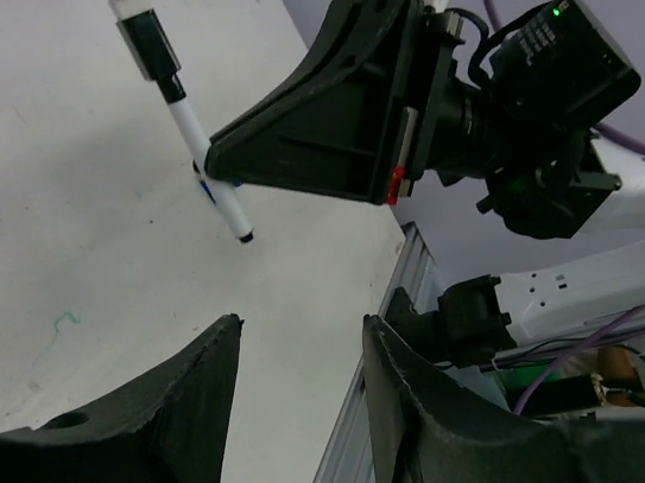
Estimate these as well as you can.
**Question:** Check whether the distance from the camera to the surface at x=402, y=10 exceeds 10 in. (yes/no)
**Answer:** no

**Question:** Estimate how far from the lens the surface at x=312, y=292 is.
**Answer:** 19.0 in

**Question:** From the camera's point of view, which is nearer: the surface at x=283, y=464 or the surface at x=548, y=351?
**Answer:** the surface at x=283, y=464

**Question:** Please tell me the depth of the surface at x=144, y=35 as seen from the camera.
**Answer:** 6.6 in

